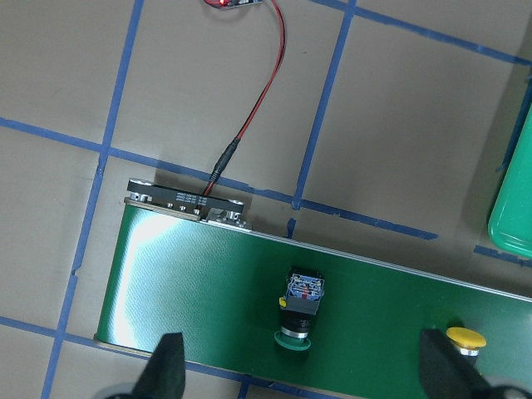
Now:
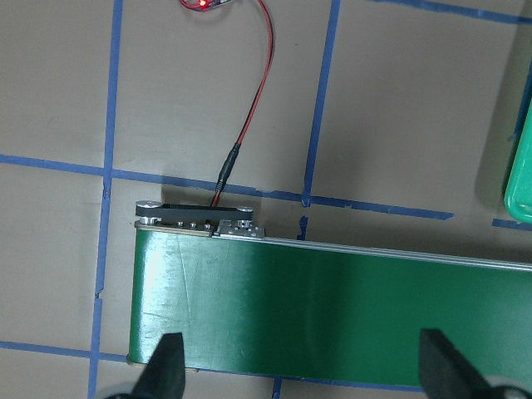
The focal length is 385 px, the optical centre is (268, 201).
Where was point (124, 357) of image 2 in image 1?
[90, 340]
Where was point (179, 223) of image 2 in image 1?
[169, 204]
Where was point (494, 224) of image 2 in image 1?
[475, 250]
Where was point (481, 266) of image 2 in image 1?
[460, 285]
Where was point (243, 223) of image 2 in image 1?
[232, 214]
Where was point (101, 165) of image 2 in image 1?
[100, 142]
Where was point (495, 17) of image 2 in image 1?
[494, 54]
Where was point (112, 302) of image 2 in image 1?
[87, 282]
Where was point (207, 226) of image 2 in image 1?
[196, 212]
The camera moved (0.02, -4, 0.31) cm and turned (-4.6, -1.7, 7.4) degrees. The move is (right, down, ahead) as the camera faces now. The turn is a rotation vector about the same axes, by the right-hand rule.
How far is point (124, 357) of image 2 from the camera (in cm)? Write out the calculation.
In image 1: (90, 340)
Lens distortion: small
Without the rotation = (90, 340) rotated by (4.6, 1.7, -7.4) degrees = (125, 325)
Parallax in y = 325 - 357 = -32 px
Pixels from centre = 325 - 201 = 124 px
Depth = (focal length · move down - pixels from centre · move ahead) / parallax = (385 · (-4) - 124 · 0.31) / (-32) = (-1540 - 38.44) / (-32) = -1578.44 / (-32) = 49.3 cm
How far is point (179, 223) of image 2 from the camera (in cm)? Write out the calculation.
In image 1: (169, 204)
Lens distortion: small
Without the rotation = (169, 204) rotated by (4.6, 1.7, -7.4) degrees = (180, 185)
Parallax in y = 185 - 223 = -38 px
Pixels from centre = 185 - 201 = -16 px
Depth = (focal length · move down - pixels from centre · move ahead) / parallax = (385 · (-4) - (-16) · 0.31) / (-38) = (-1540 - (-4.96)) / (-38) = -1535.04 / (-38) = 40.4 cm
